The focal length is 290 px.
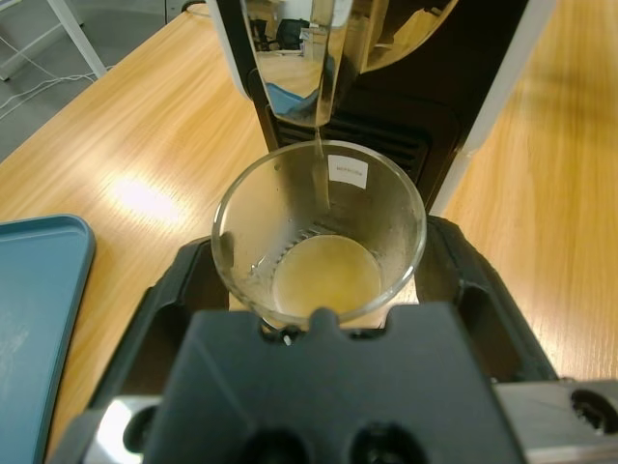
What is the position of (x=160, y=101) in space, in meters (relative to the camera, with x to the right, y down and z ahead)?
(-0.171, -0.165, 0.316)

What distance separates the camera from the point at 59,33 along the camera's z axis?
186.4cm

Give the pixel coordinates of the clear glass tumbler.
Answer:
(319, 233)

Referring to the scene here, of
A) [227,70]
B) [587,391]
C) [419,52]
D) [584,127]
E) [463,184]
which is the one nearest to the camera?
[587,391]

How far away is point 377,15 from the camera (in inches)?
2.69

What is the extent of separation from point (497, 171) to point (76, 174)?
1.250 feet

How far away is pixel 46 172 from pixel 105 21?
8.206ft

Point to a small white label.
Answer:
[347,172]

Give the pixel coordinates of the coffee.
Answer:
(326, 279)

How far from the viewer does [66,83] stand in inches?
63.22

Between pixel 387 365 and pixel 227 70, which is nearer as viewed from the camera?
pixel 387 365

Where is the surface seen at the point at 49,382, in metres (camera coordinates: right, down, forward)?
(-0.164, 0.081, 0.172)

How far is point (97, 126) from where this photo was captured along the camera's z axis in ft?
0.997

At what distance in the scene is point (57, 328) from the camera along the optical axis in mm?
196

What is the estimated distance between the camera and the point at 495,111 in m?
0.090

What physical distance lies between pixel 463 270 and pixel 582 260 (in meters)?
0.186

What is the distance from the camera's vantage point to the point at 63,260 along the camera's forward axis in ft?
0.728

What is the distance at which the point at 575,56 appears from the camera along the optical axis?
308 millimetres

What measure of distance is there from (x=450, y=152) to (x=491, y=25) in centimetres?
4.2

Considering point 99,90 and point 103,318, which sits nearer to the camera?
point 103,318
